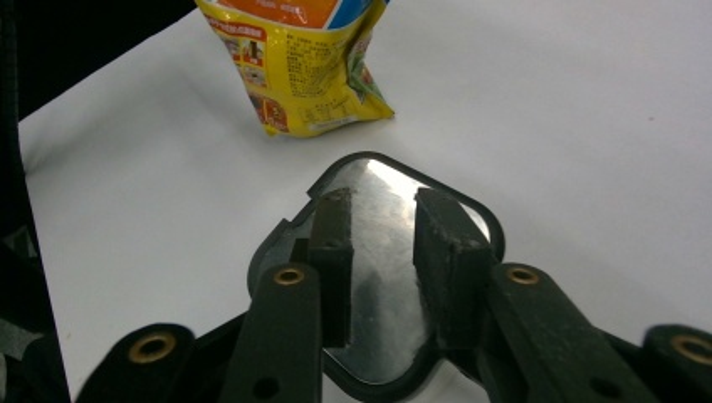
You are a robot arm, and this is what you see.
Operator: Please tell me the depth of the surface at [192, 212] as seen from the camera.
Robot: Approximately 276 millimeters
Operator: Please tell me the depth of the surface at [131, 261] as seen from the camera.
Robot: Approximately 268 millimeters
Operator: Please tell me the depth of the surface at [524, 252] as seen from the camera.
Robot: Approximately 197 millimeters
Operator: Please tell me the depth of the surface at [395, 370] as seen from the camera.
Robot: Approximately 111 millimeters
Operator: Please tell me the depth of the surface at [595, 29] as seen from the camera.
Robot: Approximately 264 millimeters
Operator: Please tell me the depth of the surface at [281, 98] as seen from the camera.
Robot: Approximately 227 millimeters
